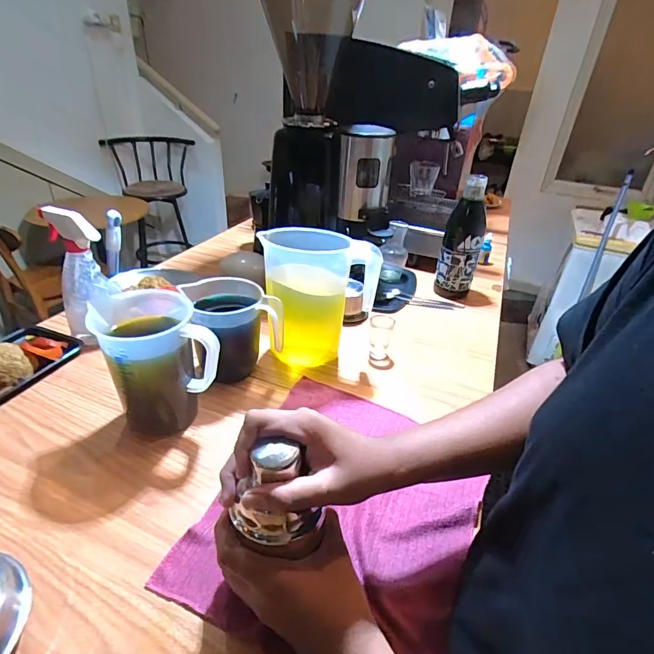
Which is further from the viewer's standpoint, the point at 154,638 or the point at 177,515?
the point at 177,515

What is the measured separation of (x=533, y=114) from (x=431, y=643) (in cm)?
280.2

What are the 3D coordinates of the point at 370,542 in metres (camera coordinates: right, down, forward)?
(0.047, 0.230, 0.426)

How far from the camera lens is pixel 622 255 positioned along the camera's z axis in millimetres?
1799

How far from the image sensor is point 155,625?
35.5 cm

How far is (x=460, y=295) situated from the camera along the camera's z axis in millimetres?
924

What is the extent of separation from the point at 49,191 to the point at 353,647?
2.635 meters

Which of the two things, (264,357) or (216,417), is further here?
(264,357)

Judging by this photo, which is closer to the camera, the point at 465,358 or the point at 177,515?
the point at 177,515

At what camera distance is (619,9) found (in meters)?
2.035

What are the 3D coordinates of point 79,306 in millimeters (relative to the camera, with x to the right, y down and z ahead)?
(-415, -34, 676)

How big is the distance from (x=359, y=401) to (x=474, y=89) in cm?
70.8

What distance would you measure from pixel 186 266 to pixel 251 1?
1.861 ft

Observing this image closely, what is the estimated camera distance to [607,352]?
9.65 inches

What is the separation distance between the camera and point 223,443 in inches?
21.07

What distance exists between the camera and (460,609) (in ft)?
1.109

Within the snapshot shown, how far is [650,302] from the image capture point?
0.227 metres

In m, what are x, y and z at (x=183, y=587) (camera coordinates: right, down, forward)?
(-0.136, 0.248, 0.380)

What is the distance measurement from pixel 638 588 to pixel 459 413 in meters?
0.231

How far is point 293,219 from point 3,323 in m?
1.661

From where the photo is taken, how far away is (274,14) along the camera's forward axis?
2.709 ft

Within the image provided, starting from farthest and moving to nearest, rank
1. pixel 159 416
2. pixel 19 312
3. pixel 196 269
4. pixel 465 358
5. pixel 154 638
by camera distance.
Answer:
pixel 19 312 → pixel 196 269 → pixel 465 358 → pixel 159 416 → pixel 154 638

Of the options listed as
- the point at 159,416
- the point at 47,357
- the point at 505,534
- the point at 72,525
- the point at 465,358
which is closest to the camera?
the point at 505,534
